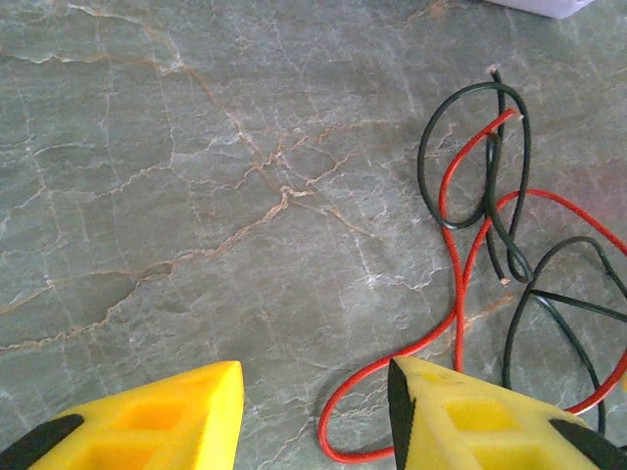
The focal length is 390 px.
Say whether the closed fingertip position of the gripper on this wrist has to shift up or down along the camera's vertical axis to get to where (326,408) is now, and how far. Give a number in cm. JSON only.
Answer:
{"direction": "down", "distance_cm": 3.3}

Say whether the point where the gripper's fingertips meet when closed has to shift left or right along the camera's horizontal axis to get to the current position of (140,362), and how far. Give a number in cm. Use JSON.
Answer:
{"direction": "left", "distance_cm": 5.8}

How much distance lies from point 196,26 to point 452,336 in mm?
178

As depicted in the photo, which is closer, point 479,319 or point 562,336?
point 479,319

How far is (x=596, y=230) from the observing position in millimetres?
243

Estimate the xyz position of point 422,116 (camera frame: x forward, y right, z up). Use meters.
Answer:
(0.199, 0.059, 0.062)

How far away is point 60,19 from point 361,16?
0.134 metres

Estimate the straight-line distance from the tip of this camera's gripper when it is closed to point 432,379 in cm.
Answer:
2.9

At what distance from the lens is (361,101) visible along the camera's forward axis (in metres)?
0.185

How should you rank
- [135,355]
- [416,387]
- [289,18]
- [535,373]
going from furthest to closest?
[535,373] → [289,18] → [135,355] → [416,387]

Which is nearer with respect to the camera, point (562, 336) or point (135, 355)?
point (135, 355)

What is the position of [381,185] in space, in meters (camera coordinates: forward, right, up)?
(0.181, 0.034, 0.024)

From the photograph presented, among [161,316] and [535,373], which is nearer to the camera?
[161,316]

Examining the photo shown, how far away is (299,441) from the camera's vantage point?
145mm

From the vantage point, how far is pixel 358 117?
0.182 metres

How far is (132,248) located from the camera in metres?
0.133

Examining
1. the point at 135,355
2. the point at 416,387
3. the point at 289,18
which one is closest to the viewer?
the point at 416,387

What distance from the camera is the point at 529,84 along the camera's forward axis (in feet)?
0.791

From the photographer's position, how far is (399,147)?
18.9 centimetres

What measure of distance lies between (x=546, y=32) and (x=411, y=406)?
29.1 centimetres

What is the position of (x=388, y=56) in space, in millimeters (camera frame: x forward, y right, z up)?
(197, 41, 92)

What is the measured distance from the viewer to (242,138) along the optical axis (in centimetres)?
15.7

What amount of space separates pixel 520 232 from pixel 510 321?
51 mm

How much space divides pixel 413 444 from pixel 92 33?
16.5 centimetres

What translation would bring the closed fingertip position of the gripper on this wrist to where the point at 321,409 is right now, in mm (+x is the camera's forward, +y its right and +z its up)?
(57, 4, -34)

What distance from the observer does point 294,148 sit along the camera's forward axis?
16.6 cm

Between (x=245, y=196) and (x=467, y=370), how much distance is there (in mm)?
132
